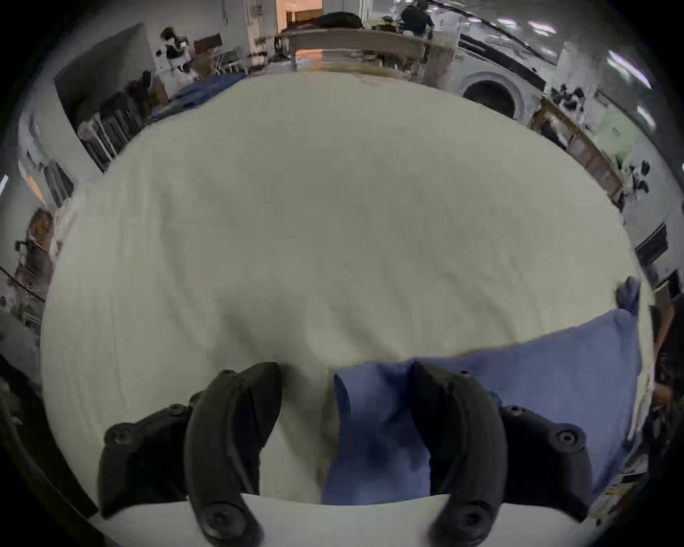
Give me the direct distance from the spot at (270, 118) to the spot at (352, 125). Measure in meters.

0.118 m

From this vantage point, how far off is the spot at (379, 129) in meters?

0.216 m

Give me the range from the camera to the spot at (248, 139). Measure in meters.

0.202 m

How far back from the lens is the spot at (325, 112) in meters?

0.225 m

Report the depth value at the spot at (352, 125). Measure in meters.

0.215 m

I'd like the distance from the camera to the spot at (329, 118). Measure in meters.

0.220 m

